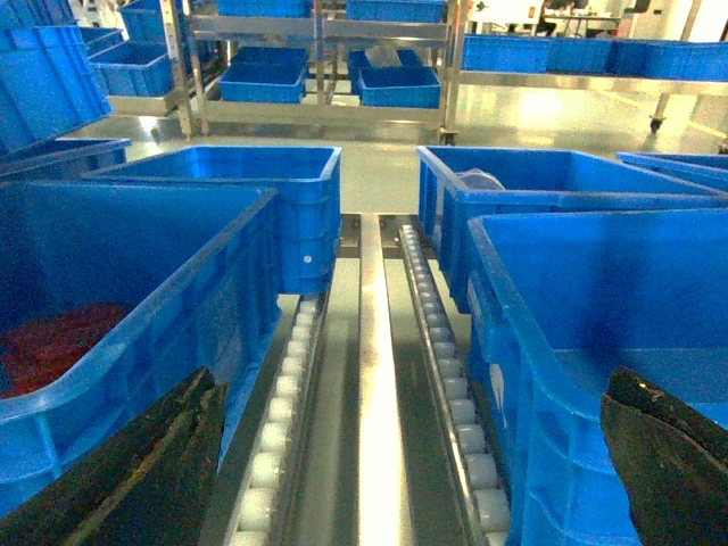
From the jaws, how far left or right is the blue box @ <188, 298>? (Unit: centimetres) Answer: Roughly 12.3 cm left.
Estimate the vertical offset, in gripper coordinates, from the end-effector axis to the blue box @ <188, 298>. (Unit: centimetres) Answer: Shift 8.4 cm down.
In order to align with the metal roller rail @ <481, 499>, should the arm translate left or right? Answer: Easy: right.
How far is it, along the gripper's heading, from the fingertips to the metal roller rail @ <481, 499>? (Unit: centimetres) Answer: Estimated 13.1 cm.
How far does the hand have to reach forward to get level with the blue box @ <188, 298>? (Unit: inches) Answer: 6.6 in along the approach axis.
